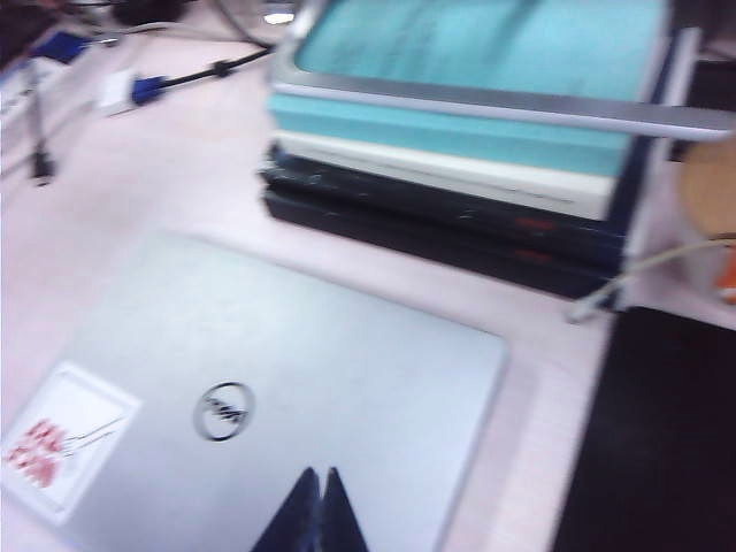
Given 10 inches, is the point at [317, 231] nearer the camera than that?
no
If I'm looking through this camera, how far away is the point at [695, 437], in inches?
11.7 inches
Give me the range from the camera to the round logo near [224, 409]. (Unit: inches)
14.3 inches
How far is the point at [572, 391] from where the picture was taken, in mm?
330 millimeters
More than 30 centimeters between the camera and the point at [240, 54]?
yes
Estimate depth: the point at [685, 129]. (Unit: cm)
28.9 centimeters
